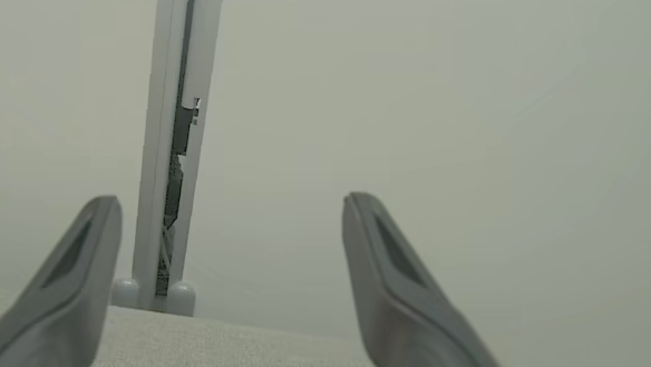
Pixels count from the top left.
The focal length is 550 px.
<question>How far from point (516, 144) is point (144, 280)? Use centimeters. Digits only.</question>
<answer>51.9</answer>
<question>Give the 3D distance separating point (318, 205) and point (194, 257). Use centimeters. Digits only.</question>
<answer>18.2</answer>
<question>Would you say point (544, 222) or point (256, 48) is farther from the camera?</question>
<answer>point (544, 222)</answer>
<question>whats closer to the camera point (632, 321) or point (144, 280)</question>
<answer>point (144, 280)</answer>
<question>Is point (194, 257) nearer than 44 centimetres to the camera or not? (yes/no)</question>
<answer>no</answer>
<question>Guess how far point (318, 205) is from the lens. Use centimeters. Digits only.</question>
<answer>74.4</answer>
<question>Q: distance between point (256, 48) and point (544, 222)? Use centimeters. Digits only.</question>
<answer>44.0</answer>
